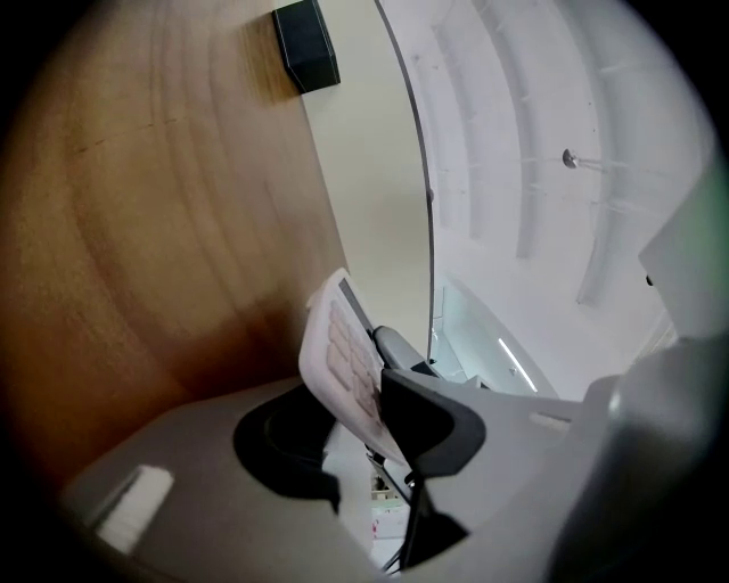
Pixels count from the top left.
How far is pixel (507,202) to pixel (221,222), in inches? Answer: Straight line: 153.4 in.
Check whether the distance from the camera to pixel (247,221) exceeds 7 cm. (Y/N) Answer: Y
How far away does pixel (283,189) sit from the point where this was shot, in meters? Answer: The camera is 0.156 m from pixel (283,189).
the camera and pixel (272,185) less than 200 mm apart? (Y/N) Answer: Y
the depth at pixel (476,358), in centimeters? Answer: The depth is 292.2 cm.
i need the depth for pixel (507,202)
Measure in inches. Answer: Close to 94.2 in.
